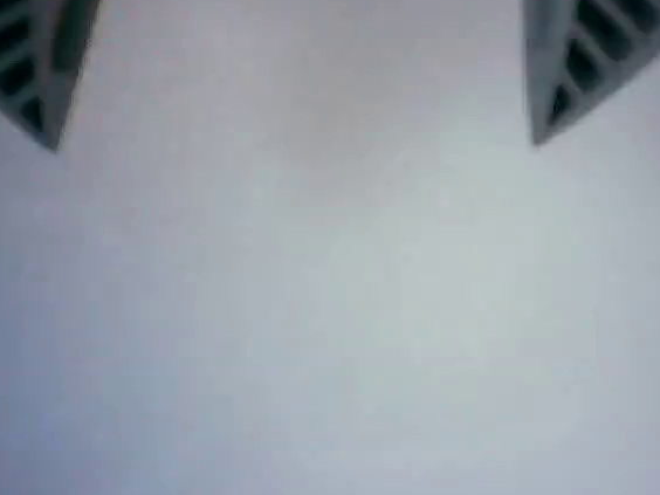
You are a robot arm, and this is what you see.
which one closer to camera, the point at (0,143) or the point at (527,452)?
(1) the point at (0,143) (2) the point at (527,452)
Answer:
2
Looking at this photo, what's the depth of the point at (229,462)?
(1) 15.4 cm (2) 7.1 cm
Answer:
1
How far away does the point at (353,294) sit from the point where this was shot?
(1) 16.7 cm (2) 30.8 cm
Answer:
1
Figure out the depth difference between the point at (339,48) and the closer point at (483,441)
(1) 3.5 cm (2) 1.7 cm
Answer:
1
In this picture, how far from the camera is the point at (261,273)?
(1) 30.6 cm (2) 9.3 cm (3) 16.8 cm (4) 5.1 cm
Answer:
3
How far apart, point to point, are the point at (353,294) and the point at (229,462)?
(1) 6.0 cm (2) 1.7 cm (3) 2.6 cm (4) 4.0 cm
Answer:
1
